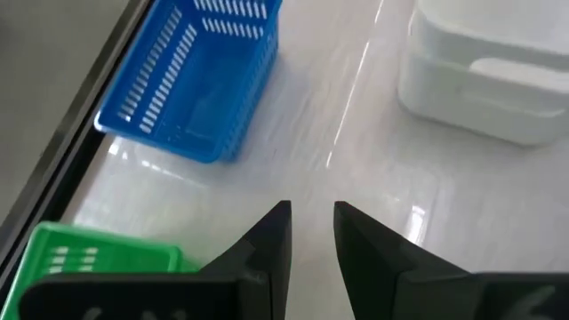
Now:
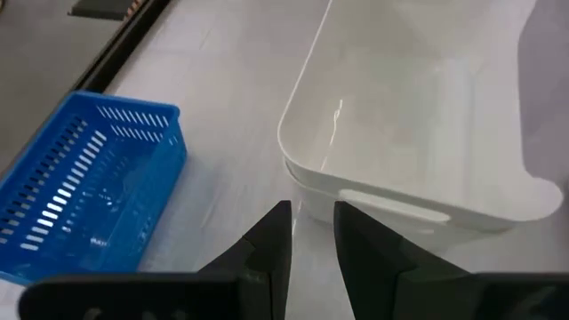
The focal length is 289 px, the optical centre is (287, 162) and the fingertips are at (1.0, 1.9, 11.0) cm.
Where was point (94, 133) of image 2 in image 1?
[187, 26]
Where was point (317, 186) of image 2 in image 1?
[449, 57]
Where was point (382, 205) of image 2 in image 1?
[531, 81]
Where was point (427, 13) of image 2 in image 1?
out of view
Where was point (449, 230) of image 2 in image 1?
out of view
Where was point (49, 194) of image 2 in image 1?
[153, 88]
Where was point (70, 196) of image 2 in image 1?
[168, 94]
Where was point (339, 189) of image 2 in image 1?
[474, 60]
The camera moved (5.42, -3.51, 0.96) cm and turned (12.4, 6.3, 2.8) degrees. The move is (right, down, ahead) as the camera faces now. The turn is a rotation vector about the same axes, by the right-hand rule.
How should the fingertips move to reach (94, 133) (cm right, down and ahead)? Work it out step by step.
Match in image 1: (187, 26)
Lens distortion: small
With the camera's turn undone = (187, 26) rotated by (-12.4, -6.3, -2.8) degrees = (154, 98)
Disparity in x = 154 − 94 = 60 px
Pixels from centre = 154 − 287 = -133 px
Depth = (focal length × move right − pixels from centre × move ahead) ÷ disparity = (289 × 5.42 − (-133) × 0.96) ÷ 60 = (1566.38 − (-127.68)) ÷ 60 = 1694.06 ÷ 60 = 28.2 cm
Right of the camera ≈ -19.0 cm
Down from the camera ≈ -2.9 cm
From the fingertips = (right, down, depth) − fingertips = (-19.0, -2.9, 28.2) − (1.0, 1.9, 11.0) = (-20.0, -4.8, 17.2) cm
Between the fingers? no
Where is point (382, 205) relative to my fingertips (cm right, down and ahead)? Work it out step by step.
Match in image 1: (531, 81)
Lens distortion: small
With the camera's turn undone = (531, 81) rotated by (-12.4, -6.3, -2.8) degrees = (471, 140)
Disparity in x = 471 − 382 = 89 px
Pixels from centre = 471 − 287 = 184 px
Depth = (focal length × move right − pixels from centre × move ahead) ÷ disparity = (289 × 5.42 − 184 × 0.96) ÷ 89 = (1566.38 − 176.64) ÷ 89 = 1389.74 ÷ 89 = 15.6 cm
Right of the camera = (x − centre x) × depth ÷ focal length = (382 − 287) × 15.6 ÷ 289 = 5.1 cm
Down from the camera = (y − centre y) × depth ÷ focal length = (205 − 162) × 15.6 ÷ 289 = 2.3 cm
From the fingertips = (right, down, depth) − fingertips = (5.1, 2.3, 15.6) − (1.0, 1.9, 11.0) = (4.1, 0.4, 4.6) cm
Between the fingers? no
